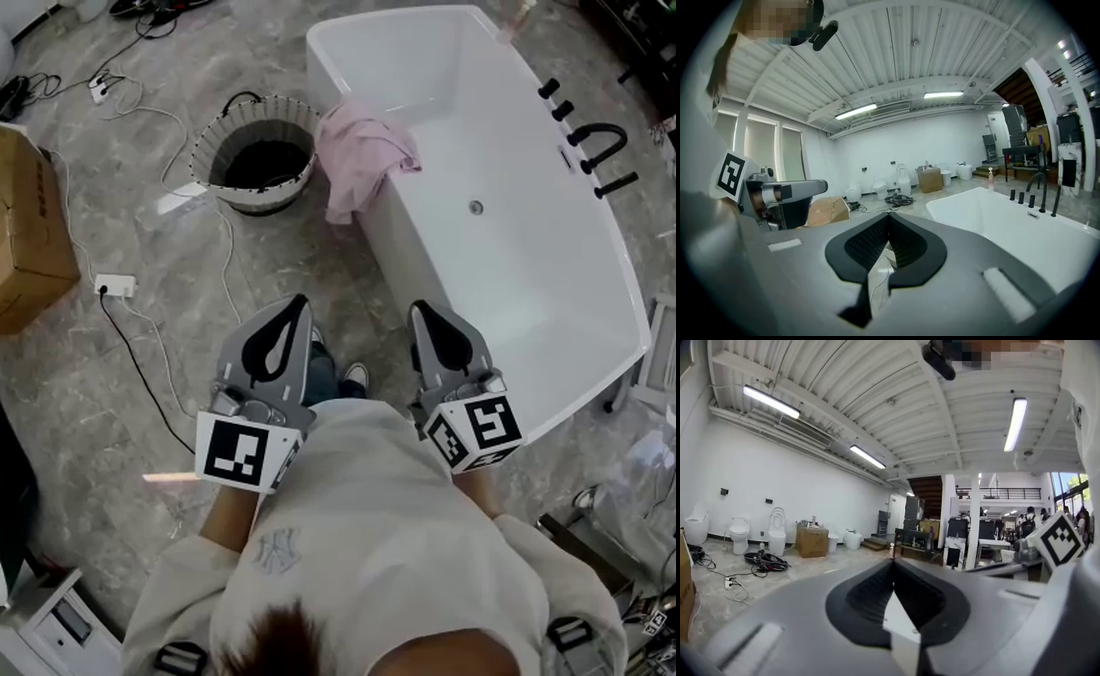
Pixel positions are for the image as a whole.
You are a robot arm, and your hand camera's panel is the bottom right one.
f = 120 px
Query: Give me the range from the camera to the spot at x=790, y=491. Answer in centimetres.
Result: I'd estimate 241.0 centimetres.
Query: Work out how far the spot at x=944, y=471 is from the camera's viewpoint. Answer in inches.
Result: Somewhere near 121.0 inches.
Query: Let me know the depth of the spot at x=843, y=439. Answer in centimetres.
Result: 250.9 centimetres, roughly.
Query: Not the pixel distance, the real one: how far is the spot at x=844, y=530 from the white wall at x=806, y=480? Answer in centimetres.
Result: That's roughly 193.1 centimetres.
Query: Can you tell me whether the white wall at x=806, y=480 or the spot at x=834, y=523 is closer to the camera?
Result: The white wall at x=806, y=480 is closest.
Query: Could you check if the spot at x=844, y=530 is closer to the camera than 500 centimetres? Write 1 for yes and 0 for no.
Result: 1
